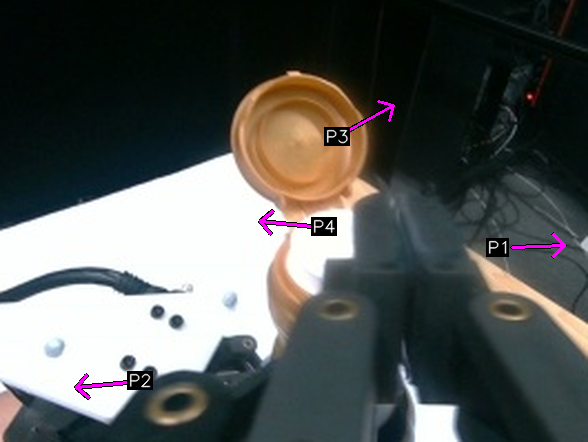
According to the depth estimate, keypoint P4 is 0.52 m from the camera.
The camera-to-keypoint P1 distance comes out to 1.59 m.
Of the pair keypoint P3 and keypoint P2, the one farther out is keypoint P3.
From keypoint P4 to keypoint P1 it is 1.46 m.
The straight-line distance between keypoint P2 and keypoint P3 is 1.45 m.
